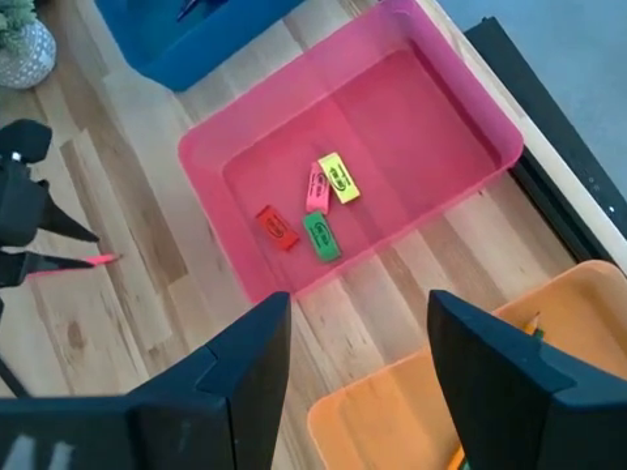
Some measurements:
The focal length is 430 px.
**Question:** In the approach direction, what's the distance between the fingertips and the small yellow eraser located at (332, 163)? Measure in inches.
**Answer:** 12.3 inches.

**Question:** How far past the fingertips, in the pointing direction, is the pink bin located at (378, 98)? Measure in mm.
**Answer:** 353 millimetres.

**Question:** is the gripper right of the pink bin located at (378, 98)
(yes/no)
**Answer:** No.

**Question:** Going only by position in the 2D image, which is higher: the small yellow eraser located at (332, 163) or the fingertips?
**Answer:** The small yellow eraser located at (332, 163).

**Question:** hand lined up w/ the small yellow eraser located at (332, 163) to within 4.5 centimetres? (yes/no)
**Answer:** Yes.

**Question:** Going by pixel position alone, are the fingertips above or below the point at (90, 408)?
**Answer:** Above.

